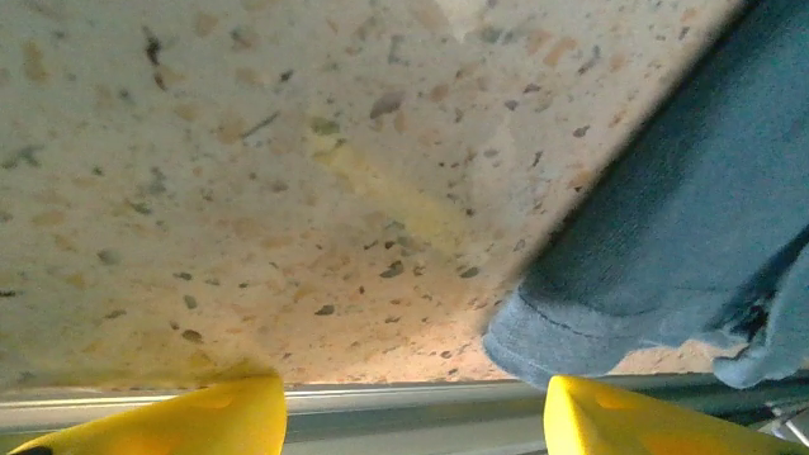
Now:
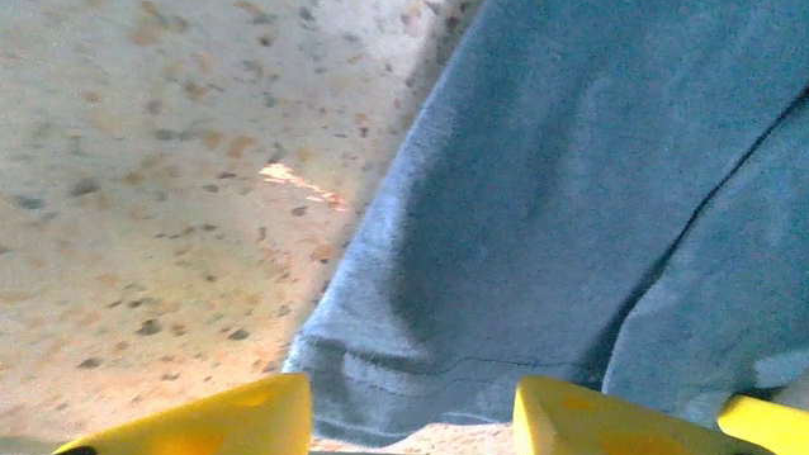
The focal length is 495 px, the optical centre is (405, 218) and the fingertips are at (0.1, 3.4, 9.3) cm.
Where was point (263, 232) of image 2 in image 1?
[538, 157]
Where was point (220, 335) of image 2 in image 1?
[453, 274]
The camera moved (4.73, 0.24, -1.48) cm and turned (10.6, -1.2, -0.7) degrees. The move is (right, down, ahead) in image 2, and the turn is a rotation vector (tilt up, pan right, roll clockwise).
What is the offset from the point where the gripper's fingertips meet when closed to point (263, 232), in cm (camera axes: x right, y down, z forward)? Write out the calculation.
In image 1: (538, 157)
Lens distortion: small
With the camera's turn undone = (538, 157) rotated by (-10.6, 1.2, 0.7) degrees = (549, 251)
Parallax in x = 549 - 263 = 286 px
Pixels from centre = 549 - 405 = 144 px
Depth = (focal length * move right - pixels from centre * move ahead) / parallax = (495 * 4.73 - 144 * (-1.48)) / 286 = (2341.35 - (-213.12)) / 286 = 2554.47 / 286 = 8.9 cm
Right of the camera = (x - centre x) * depth / focal length = (263 - 405) * 8.9 / 495 = -2.6 cm
Down from the camera = (y - centre y) * depth / focal length = (232 - 218) * 8.9 / 495 = 0.3 cm
Offset = (right, down, depth) - fingertips = (-2.6, 0.3, 8.9) - (0.1, 3.4, 9.3) = (-2.7, -3.1, -0.4) cm
Between the fingers? no
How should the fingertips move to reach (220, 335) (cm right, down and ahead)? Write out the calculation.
In image 1: (453, 274)
Lens distortion: small
With the camera's turn undone = (453, 274) rotated by (-10.6, 1.2, 0.7) degrees = (464, 371)
Parallax in x = 464 - 220 = 244 px
Pixels from centre = 464 - 405 = 59 px
Depth = (focal length * move right - pixels from centre * move ahead) / parallax = (495 * 4.73 - 59 * (-1.48)) / 244 = (2341.35 - (-87.32)) / 244 = 2428.67 / 244 = 10.0 cm
Right of the camera = (x - centre x) * depth / focal length = (220 - 405) * 10.0 / 495 = -3.7 cm
Down from the camera = (y - centre y) * depth / focal length = (335 - 218) * 10.0 / 495 = 2.4 cm
Offset = (right, down, depth) - fingertips = (-3.7, 2.4, 10.0) - (0.1, 3.4, 9.3) = (-3.8, -1.0, 0.7) cm
Between the fingers? maybe
